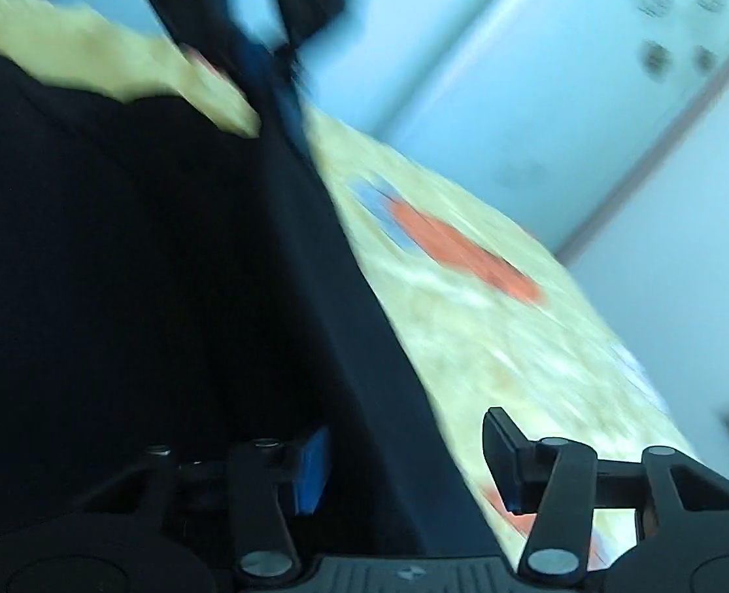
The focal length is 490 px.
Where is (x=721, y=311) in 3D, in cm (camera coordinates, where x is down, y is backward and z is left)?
(3.8, -110.9, -99.6)

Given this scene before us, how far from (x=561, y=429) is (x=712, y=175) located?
1.365 metres

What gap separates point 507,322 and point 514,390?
3.08 inches

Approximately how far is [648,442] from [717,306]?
1.041 metres

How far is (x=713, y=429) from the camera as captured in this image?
1.050m

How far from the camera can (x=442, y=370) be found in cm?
25.8

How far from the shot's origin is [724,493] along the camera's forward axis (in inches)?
2.50

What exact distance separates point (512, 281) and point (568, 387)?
0.397 ft

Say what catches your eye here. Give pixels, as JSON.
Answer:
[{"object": "pants", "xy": [90, 273]}]

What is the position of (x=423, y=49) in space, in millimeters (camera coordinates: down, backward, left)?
(-498, -893, -111)

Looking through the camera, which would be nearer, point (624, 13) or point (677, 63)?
point (624, 13)

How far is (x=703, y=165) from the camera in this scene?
121.1cm

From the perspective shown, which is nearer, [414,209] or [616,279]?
[414,209]

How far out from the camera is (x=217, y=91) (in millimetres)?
328

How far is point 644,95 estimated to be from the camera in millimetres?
1117

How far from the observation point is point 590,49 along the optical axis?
3.146ft

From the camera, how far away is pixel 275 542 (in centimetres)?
6.2

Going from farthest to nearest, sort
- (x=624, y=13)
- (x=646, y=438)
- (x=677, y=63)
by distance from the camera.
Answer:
(x=677, y=63) → (x=624, y=13) → (x=646, y=438)
